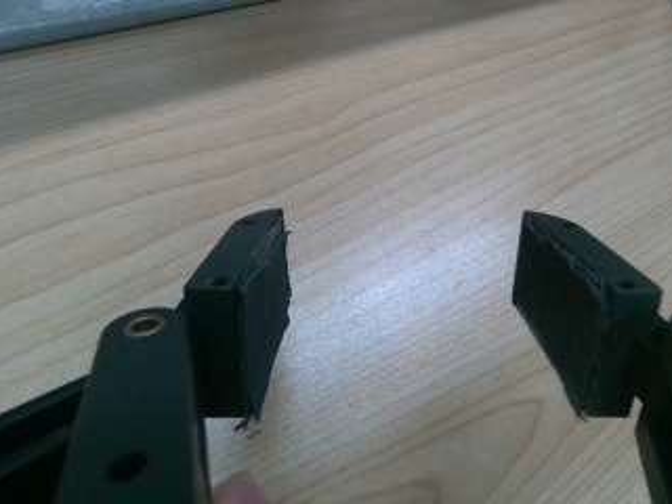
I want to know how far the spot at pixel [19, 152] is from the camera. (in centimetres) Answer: 15.4 centimetres
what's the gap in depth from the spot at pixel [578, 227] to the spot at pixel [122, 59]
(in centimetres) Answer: 8.7 centimetres
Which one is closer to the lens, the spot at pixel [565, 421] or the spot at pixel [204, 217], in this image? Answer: the spot at pixel [565, 421]
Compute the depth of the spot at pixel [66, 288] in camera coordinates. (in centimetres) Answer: 13.3 centimetres
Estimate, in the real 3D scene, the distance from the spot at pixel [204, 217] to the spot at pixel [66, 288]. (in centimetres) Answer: 4.3 centimetres
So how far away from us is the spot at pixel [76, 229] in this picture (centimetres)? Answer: 14.2 centimetres
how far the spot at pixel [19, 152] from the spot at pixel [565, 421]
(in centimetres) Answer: 18.8 centimetres
